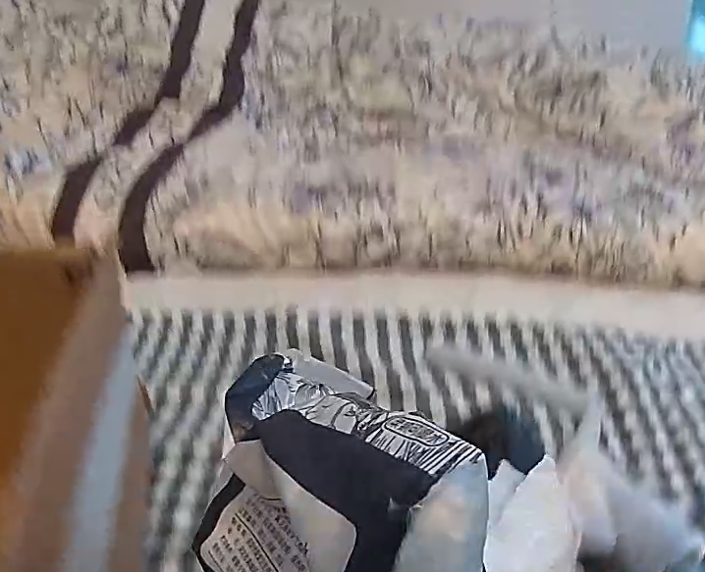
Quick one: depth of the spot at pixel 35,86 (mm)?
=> 805
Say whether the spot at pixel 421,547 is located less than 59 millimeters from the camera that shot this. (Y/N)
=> N
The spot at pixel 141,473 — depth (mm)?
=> 273
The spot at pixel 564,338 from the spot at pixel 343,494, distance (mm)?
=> 425
